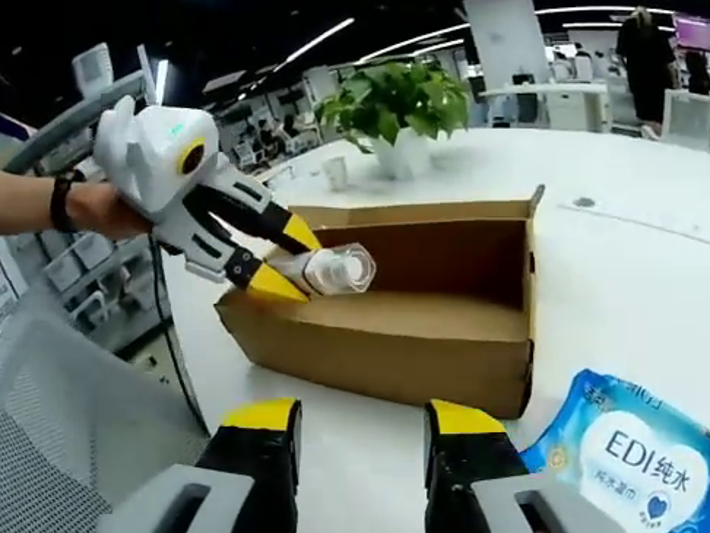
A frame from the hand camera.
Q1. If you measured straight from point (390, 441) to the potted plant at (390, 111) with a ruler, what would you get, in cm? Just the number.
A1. 62.1

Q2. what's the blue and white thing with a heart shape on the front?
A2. a pack of wet wipes

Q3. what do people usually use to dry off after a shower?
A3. a towel

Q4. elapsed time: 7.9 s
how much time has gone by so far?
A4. 7.9 seconds have gone by.

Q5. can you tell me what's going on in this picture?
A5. in an office, a person's hand holds a white gripper with yellow tips that is gripping a clear bottle over an open cardboard box on a white table, with a plant and a pack of wipes nearby.

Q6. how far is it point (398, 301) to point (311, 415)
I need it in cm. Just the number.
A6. 16.5

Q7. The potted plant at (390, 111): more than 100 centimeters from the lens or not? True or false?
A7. False

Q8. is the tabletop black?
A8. no, it's white

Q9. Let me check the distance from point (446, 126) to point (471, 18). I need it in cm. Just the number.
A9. 534.3

